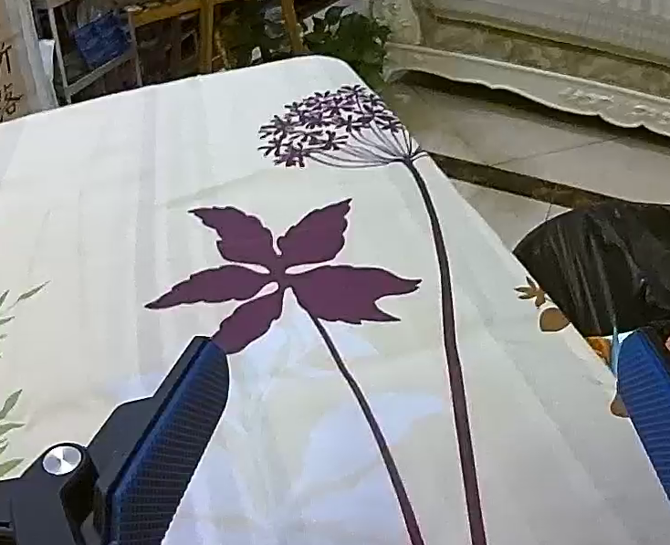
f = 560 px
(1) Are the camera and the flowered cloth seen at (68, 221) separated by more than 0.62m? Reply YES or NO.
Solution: NO
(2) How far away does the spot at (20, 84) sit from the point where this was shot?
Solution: 0.98m
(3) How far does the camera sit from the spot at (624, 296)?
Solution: 0.42m
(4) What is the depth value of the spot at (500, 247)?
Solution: 0.30m
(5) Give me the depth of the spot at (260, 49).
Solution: 1.44m
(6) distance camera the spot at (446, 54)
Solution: 1.58m
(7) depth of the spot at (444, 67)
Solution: 1.62m
